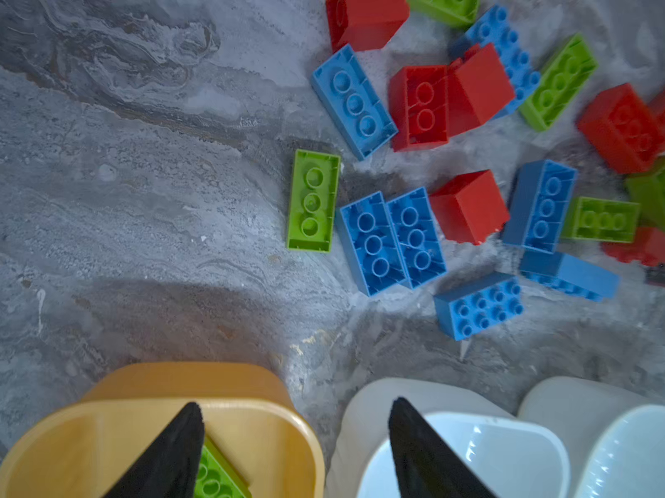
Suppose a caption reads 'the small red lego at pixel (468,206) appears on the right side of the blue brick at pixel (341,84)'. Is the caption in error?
No
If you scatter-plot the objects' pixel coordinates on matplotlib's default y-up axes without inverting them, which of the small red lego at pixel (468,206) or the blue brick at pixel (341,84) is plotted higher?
The small red lego
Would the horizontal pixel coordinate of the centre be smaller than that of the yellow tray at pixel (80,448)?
No
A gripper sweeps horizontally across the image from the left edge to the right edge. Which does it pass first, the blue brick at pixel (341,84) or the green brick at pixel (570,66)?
The blue brick
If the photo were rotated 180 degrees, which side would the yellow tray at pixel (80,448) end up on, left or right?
Right
